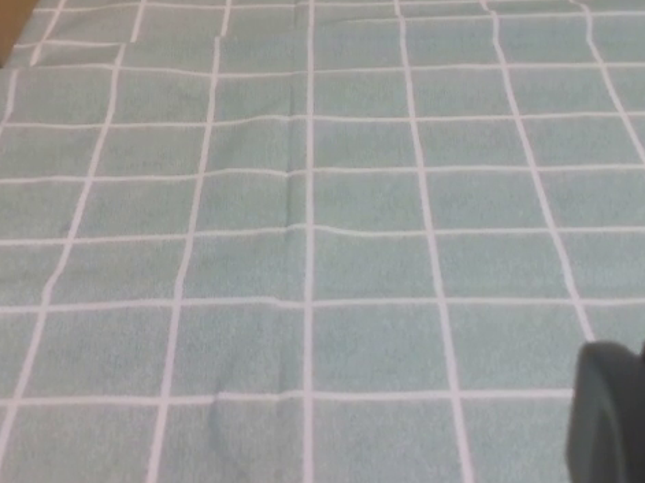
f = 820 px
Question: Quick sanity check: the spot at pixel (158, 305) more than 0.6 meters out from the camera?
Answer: No.

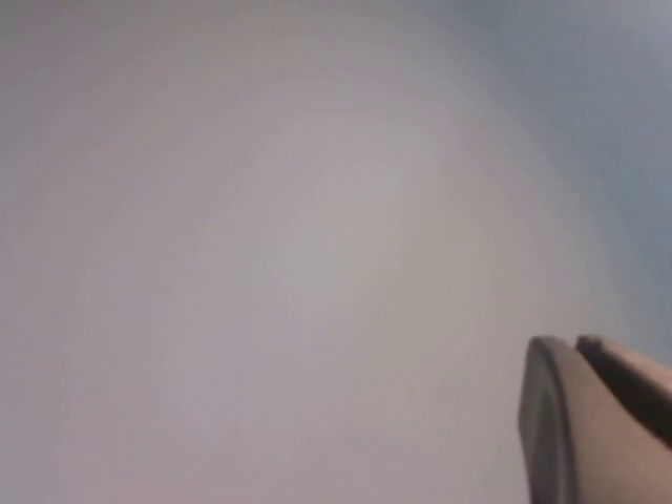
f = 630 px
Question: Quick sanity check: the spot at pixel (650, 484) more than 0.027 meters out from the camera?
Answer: Yes.

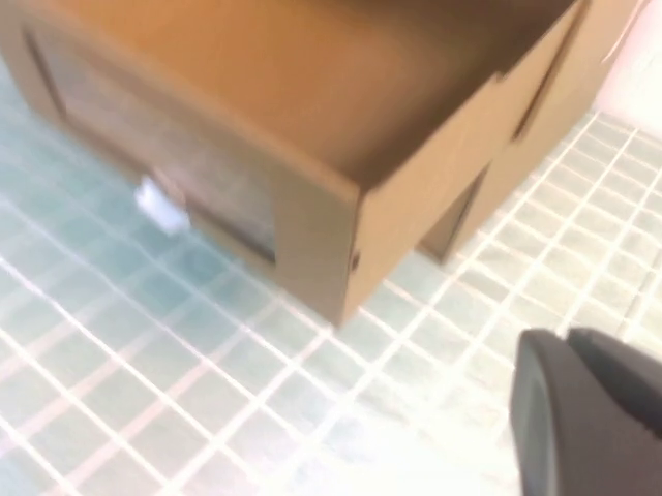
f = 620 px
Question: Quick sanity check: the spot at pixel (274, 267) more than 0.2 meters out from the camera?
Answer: Yes.

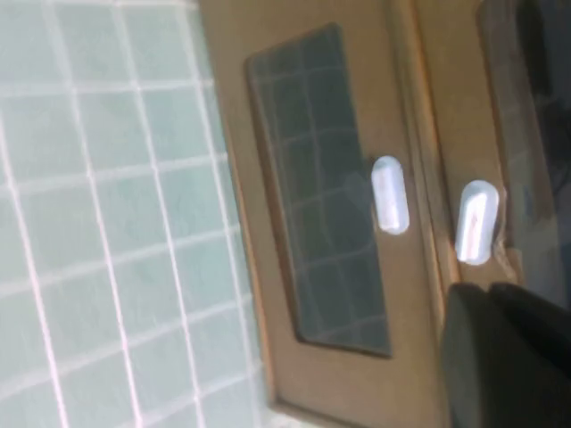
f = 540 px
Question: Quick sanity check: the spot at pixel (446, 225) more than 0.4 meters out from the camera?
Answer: No.

